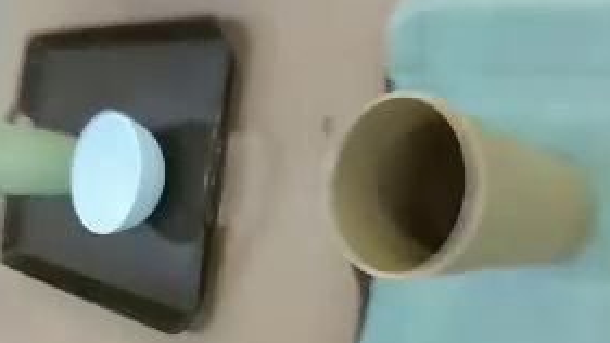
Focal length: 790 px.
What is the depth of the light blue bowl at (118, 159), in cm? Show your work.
Real span ≈ 10.9 cm
Edges: (117, 111), (117, 231)
Span in the image = 231 − 111 = 120 px
Distance from the camera = focal length × real span ÷ span in the image = 790 × 10.9 ÷ 120 = 71.8 cm
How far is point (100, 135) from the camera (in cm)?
72.3
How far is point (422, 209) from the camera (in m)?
0.431
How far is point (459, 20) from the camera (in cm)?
50.7
